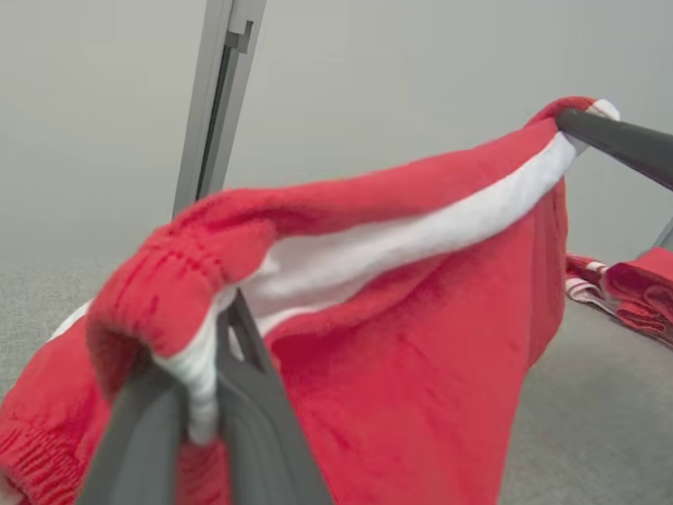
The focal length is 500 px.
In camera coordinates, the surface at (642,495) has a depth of 10.4in.
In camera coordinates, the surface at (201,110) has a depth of 22.8in.
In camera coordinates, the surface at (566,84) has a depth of 34.1in.
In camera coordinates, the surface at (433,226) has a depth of 6.3in.
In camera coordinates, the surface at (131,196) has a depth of 22.9in.
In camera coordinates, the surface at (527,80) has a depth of 32.4in.
